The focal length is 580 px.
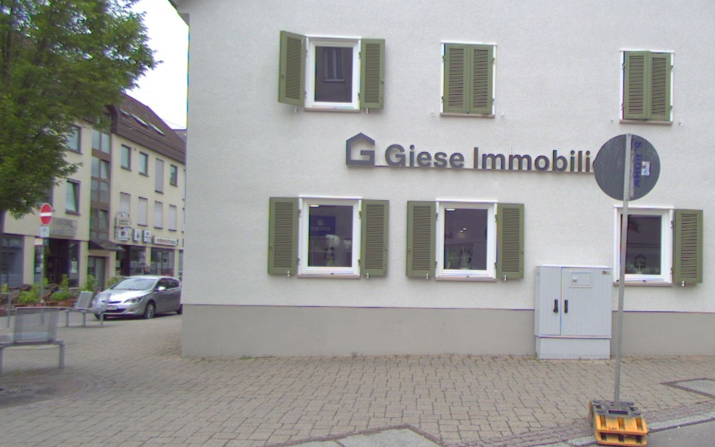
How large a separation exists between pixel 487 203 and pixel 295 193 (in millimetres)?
3084

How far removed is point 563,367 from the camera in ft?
25.1

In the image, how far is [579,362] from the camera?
8.22 m

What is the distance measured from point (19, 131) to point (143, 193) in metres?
35.5

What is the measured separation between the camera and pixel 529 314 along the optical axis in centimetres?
910

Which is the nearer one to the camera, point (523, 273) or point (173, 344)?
point (523, 273)

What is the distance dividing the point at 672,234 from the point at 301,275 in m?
6.03

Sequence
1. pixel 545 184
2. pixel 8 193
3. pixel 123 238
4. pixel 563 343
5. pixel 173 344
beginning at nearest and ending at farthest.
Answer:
pixel 8 193 → pixel 563 343 → pixel 545 184 → pixel 173 344 → pixel 123 238

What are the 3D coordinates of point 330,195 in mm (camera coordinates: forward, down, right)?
(9519, -419, -398)

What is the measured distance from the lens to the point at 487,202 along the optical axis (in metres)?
9.34

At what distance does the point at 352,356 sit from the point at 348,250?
1631mm

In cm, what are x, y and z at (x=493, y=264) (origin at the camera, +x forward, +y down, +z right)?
(915, 63, 219)

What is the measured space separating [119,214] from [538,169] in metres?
32.8

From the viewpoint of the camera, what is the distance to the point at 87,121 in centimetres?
792

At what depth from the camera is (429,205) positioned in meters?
9.27

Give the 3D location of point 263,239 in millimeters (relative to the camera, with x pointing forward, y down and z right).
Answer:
(9526, 251, -1462)

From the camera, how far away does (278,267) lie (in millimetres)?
9358

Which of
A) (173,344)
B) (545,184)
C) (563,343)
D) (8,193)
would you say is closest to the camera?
(8,193)

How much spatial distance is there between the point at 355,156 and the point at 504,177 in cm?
241

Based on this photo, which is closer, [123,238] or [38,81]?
[38,81]

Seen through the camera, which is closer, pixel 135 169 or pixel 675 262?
pixel 675 262

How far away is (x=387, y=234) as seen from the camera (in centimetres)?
934

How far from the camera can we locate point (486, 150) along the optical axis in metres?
9.29
